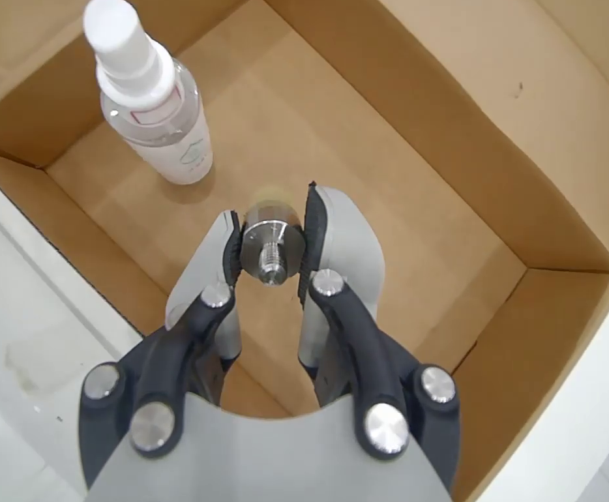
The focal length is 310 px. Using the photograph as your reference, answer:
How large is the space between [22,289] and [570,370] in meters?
0.342

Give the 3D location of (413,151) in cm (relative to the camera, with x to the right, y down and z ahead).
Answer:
(8.2, -7.6, 23.7)

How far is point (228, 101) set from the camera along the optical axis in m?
0.208

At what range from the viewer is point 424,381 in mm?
75

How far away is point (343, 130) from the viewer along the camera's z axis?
0.226m

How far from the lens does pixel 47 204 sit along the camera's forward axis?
0.157 meters

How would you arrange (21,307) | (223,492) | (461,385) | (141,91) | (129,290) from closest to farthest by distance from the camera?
(223,492), (141,91), (129,290), (21,307), (461,385)

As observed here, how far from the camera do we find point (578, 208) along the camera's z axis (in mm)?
188

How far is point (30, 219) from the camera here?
13.2cm

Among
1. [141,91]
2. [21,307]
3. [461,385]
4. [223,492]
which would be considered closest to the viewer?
[223,492]

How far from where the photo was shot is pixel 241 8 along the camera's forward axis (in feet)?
0.681

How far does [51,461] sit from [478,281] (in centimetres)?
32.4

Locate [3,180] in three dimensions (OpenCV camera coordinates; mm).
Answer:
(-148, -33, 135)

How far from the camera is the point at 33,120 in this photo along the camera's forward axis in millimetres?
150

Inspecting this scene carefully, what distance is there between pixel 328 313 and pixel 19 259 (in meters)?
0.221

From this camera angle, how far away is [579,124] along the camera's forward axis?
0.220 meters

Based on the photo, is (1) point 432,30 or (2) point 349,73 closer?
(1) point 432,30

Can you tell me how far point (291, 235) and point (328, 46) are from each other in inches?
6.78

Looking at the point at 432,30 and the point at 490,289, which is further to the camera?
the point at 490,289

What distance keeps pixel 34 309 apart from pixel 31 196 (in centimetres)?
8.9

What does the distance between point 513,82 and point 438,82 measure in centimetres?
6.0

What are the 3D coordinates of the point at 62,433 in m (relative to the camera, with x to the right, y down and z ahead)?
(-0.158, 0.120, 0.200)

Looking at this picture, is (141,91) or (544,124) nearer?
(141,91)
